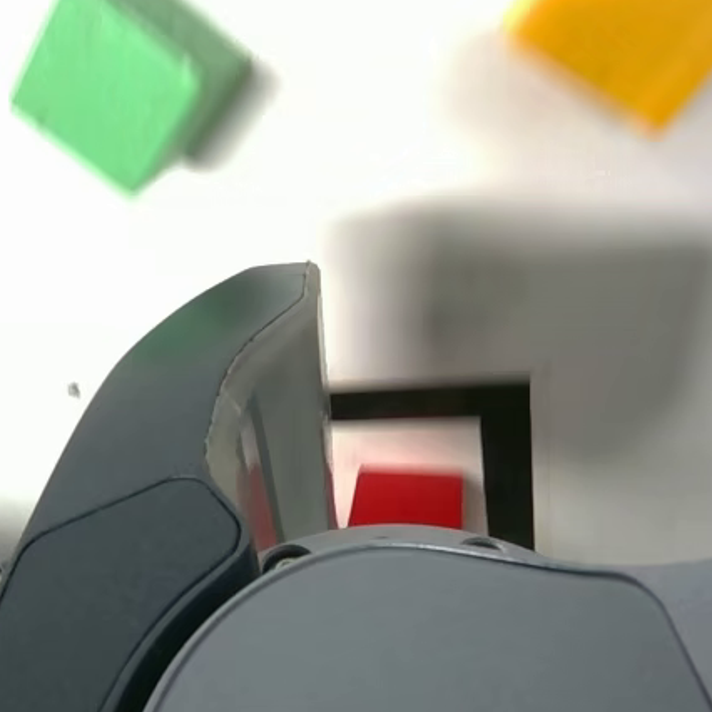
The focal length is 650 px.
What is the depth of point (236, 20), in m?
0.184
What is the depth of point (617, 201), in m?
0.189
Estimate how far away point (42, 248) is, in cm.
23.5
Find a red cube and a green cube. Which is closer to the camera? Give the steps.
Red cube: at (408, 498), depth ≈ 24.3 cm
Green cube: at (124, 77), depth ≈ 15.8 cm
Compare the depths: 15.8 < 24.3
Closer to the camera: green cube
